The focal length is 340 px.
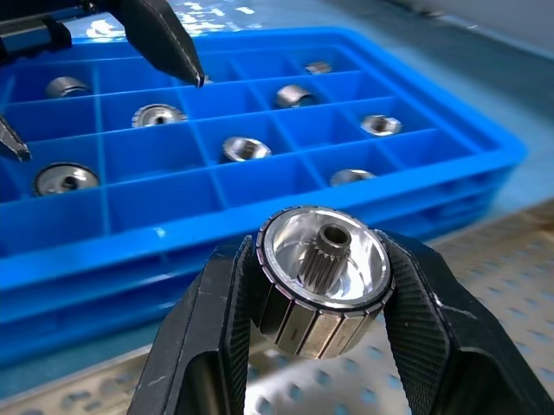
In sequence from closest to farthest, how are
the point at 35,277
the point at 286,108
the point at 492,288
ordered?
1. the point at 35,277
2. the point at 492,288
3. the point at 286,108

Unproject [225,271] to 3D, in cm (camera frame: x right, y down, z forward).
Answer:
(-1.0, 1.4, 7.6)

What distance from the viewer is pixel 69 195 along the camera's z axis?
0.167 meters

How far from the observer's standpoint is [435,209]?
202mm

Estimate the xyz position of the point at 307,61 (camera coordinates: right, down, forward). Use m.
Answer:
(0.035, -0.143, 0.335)

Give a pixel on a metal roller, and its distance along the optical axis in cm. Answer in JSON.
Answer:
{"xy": [322, 280], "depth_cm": 7.9}

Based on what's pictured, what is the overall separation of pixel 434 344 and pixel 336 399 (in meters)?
0.107

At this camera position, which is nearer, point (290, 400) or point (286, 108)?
point (290, 400)

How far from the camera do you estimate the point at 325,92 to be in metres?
0.280

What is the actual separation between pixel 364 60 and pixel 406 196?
0.606 feet

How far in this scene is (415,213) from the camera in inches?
7.85

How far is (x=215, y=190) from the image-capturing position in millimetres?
182

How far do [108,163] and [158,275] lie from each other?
0.110 metres

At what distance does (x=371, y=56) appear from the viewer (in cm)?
30.0

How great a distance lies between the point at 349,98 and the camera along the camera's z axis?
0.310 metres

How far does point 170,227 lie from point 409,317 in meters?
0.093

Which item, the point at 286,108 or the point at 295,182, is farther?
the point at 286,108

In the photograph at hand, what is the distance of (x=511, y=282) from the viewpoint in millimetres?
208
